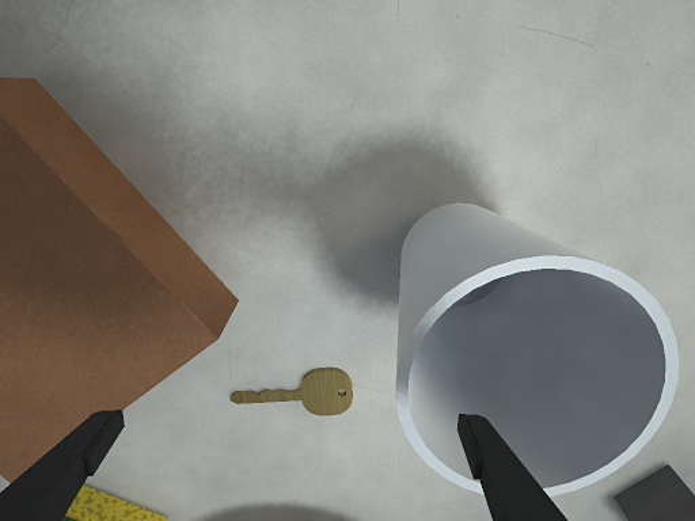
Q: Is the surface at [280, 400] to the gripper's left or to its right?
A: left
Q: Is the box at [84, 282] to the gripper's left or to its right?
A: left
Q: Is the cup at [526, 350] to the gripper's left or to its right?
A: right
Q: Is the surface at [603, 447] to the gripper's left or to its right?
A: right
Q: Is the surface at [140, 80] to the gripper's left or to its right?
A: left
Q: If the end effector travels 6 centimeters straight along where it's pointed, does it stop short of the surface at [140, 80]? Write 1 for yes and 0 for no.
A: 1
